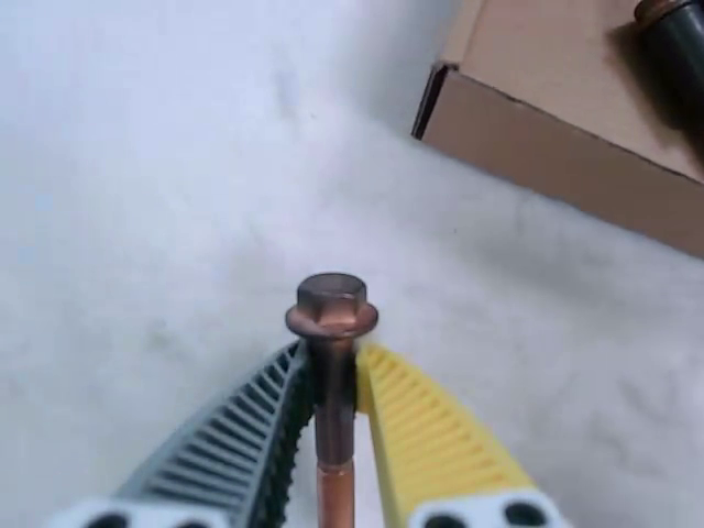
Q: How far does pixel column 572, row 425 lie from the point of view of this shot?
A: 14.8 cm
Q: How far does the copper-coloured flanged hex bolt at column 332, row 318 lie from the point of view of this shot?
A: 11.1 cm
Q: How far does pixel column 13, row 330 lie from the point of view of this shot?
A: 15.3 cm
